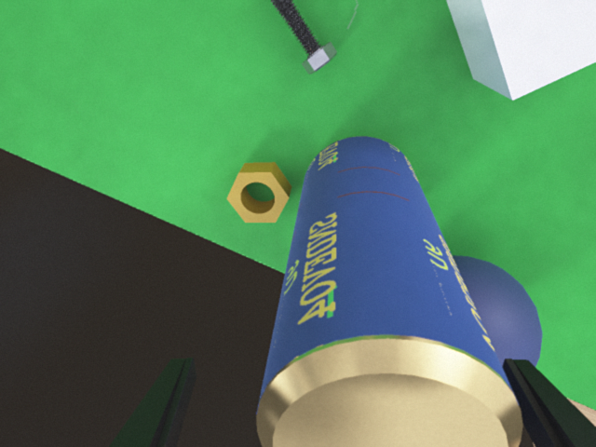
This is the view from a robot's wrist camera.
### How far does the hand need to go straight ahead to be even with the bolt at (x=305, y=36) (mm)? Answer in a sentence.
Counting only the direction the gripper points, the bolt at (x=305, y=36) is ahead of the jaw tips by 101 millimeters.

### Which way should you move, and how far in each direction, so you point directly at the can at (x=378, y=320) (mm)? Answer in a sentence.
In its own frame, the gripper should go toward the can at (x=378, y=320) by 3 millimeters right and 29 millimeters up.

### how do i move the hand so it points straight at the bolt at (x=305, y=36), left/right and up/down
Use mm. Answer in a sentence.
Aiming the tool tip at the bolt at (x=305, y=36) without moving forward requires 11 millimeters left and 70 millimeters up.

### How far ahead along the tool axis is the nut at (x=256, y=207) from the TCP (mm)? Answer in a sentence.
The approach depth from the fingertips to the nut at (x=256, y=207) is about 106 millimeters.

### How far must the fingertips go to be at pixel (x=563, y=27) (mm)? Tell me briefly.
Measured from the fingertips, pixel (x=563, y=27) is 117 millimeters away.

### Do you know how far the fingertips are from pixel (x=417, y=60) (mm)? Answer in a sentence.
From the end effector fingertips to pixel (x=417, y=60) it is 128 millimeters.

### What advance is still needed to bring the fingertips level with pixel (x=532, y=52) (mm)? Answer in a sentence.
The approach depth from the fingertips to pixel (x=532, y=52) is about 62 millimeters.

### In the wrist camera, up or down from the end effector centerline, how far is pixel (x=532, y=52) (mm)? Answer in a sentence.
Relative to where the jaws point in the wrist view, pixel (x=532, y=52) is 68 millimeters up.

